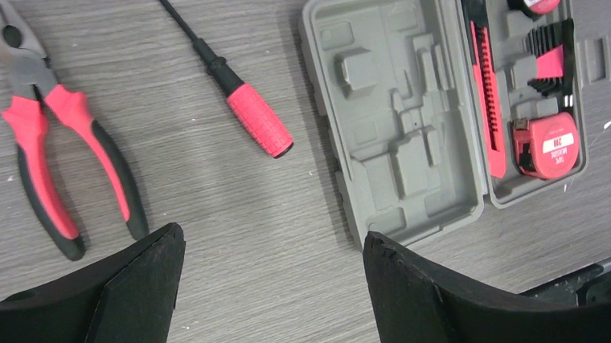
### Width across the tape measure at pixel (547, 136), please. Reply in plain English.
The tape measure at pixel (547, 136) measures 6.1 cm across.

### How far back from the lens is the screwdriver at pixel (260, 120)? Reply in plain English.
The estimated depth of the screwdriver at pixel (260, 120) from the camera is 23.9 cm.

